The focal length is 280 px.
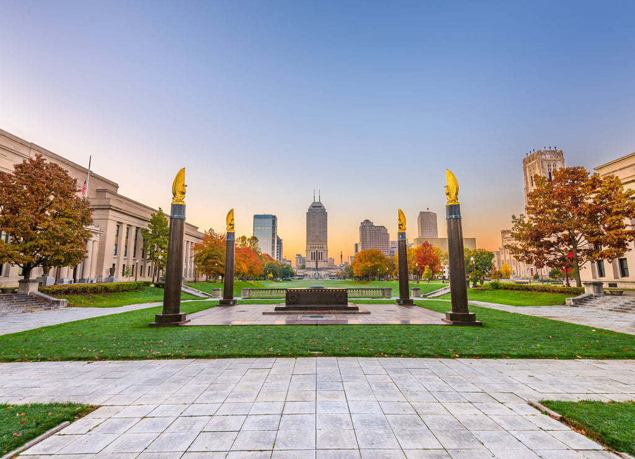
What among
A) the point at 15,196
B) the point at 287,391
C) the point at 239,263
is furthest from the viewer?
the point at 239,263

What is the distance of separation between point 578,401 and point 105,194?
66.7 metres

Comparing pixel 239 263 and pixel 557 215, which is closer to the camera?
pixel 557 215

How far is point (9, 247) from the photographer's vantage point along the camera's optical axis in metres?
21.1

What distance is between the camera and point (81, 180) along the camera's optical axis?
53.6 meters

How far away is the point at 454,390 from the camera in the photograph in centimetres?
560

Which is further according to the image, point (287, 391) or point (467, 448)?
point (287, 391)

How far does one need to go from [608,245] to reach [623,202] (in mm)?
3754

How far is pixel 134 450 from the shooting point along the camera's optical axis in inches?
140

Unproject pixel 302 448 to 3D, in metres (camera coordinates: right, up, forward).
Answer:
(-0.19, -2.79, 3.54)

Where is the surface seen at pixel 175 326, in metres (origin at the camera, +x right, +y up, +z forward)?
(-6.47, -4.41, 12.63)

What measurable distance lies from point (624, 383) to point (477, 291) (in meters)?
30.7

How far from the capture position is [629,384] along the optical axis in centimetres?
596

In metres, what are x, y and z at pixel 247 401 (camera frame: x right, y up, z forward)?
(-1.29, -3.14, 5.09)

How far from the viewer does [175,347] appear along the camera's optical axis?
9055 millimetres

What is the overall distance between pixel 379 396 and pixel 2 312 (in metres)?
25.6

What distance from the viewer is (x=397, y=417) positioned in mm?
4422

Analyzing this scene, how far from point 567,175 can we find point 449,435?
32.8 metres

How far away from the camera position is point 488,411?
468cm

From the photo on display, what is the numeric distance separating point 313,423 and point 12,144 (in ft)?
179

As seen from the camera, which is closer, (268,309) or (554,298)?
(268,309)

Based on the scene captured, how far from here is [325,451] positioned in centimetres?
346

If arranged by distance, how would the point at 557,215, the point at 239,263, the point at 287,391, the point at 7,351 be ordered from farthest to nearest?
the point at 239,263 → the point at 557,215 → the point at 7,351 → the point at 287,391
